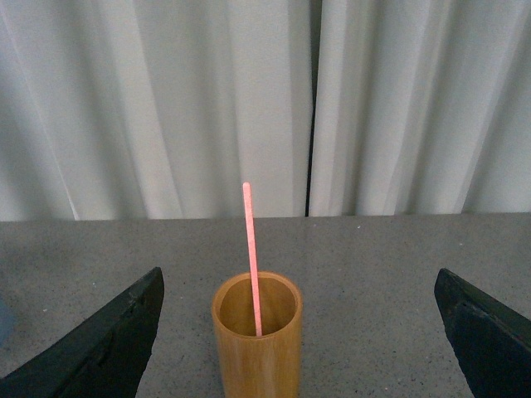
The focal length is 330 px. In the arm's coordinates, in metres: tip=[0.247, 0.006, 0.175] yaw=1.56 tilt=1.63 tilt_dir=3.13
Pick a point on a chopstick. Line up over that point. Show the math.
Chopstick: pixel (251, 258)
Where the gripper would land: below the picture
Error right in the picture ≈ -0.027 m
Error up in the picture ≈ 0.175 m
Picture right, in the arm's axes = (cos(yaw), sin(yaw)) = (cos(1.56), sin(1.56)) = (0.011, 1.000)
Picture up, in the arm's axes = (-sin(yaw), cos(yaw)) = (-1.000, 0.011)
Move = error right · picture right + error up · picture up = -0.027 · (0.011, 1.000) + 0.175 · (-1.000, 0.011) = (-0.175, -0.025) m
New position = tip + move = (0.247, 0.006) + (-0.175, -0.025) = (0.072, -0.019) m
Distance to move = √((-0.175)² + (-0.025)²) = 0.177 m
Lined up before the move (within 0.02 m)? 0.177 ≥ 0.02, so no
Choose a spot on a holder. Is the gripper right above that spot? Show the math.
Holder: pixel (255, 357)
Where the gripper would land: below the picture
Error right in the picture ≈ -0.023 m
Error up in the picture ≈ 0.102 m
Picture right, in the arm's axes = (cos(yaw), sin(yaw)) = (cos(1.56), sin(1.56)) = (0.011, 1.000)
Picture up, in the arm's axes = (-sin(yaw), cos(yaw)) = (-1.000, 0.011)
Move = error right · picture right + error up · picture up = -0.023 · (0.011, 1.000) + 0.102 · (-1.000, 0.011) = (-0.102, -0.022) m
New position = tip + move = (0.247, 0.006) + (-0.102, -0.022) = (0.145, -0.016) m
Distance to move = √((-0.102)² + (-0.022)²) = 0.104 m
Lined up (within 0.02 m)? 0.104 ≥ 0.02, so no
